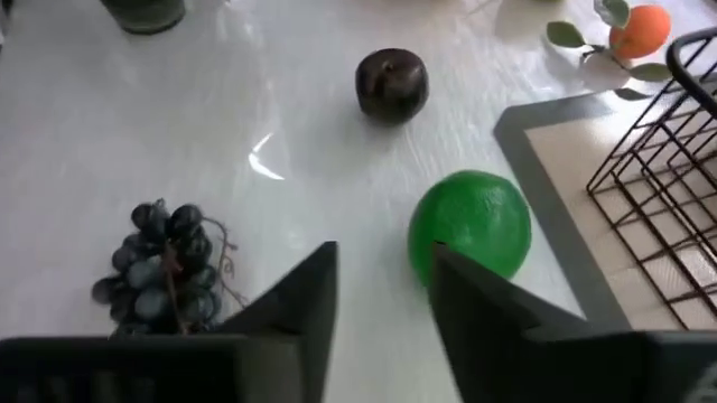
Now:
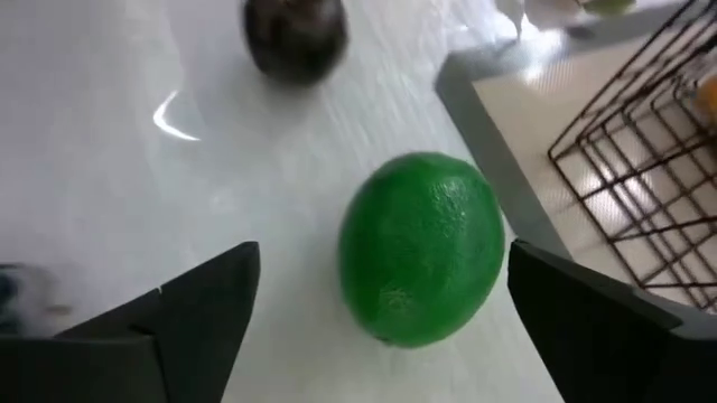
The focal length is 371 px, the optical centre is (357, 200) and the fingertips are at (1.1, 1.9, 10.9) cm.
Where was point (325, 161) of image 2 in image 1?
[403, 178]
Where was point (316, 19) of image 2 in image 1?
[406, 80]
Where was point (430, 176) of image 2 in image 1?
[474, 184]
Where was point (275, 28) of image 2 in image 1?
[378, 84]
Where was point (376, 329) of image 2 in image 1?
[431, 283]
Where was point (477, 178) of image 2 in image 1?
[511, 188]
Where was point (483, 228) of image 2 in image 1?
[511, 217]
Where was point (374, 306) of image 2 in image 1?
[430, 266]
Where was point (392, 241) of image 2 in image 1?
[445, 221]
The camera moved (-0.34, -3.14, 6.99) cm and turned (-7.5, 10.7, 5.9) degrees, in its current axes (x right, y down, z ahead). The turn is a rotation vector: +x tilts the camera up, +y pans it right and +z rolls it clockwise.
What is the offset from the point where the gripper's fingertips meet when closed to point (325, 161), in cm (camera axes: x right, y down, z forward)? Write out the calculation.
Same point in image 1: (403, 178)
Lens distortion: small
Corrected for the turn = (403, 178) rotated by (7.5, -10.7, -5.9) degrees = (329, 128)
Parallax in y = 128 - 161 = -33 px
Pixels from centre = 128 - 200 = -72 px
Depth = (focal length · move down - pixels from centre · move ahead) / parallax = (371 · (-3.14) - (-72) · 6.99) / (-33) = (-1164.94 - (-503.28)) / (-33) = -661.66 / (-33) = 20.1 cm
Right of the camera = (x - centre x) · depth / focal length = (325 - 357) · 20.1 / 371 = -1.7 cm
Down from the camera = (y - centre y) · depth / focal length = (161 - 200) · 20.1 / 371 = -2.1 cm
Offset = (right, down, depth) - fingertips = (-1.7, -2.1, 20.1) - (1.1, 1.9, 10.9) = (-2.8, -4.0, 9.2) cm
Between the fingers? no
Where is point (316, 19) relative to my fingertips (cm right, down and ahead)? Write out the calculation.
Same point in image 1: (406, 80)
Lens distortion: small
Corrected for the turn = (406, 80) rotated by (7.5, -10.7, -5.9) degrees = (321, 23)
Parallax in x = 321 - 316 = 5 px, too small to triangulate
Depth by eye ≈ 17.8 cm
Right of the camera = (x - centre x) · depth / focal length = (316 - 357) · 17.8 / 371 = -2.0 cm
Down from the camera = (y - centre y) · depth / focal length = (19 - 200) · 17.8 / 371 = -8.7 cm
Offset = (right, down, depth) - fingertips = (-2.0, -8.7, 17.8) - (1.1, 1.9, 10.9) = (-3.1, -10.6, 6.9) cm
Between the fingers? no
